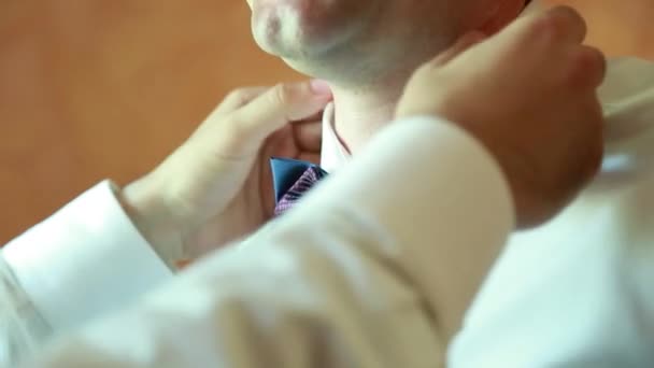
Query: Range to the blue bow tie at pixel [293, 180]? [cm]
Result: About 92.1 cm.
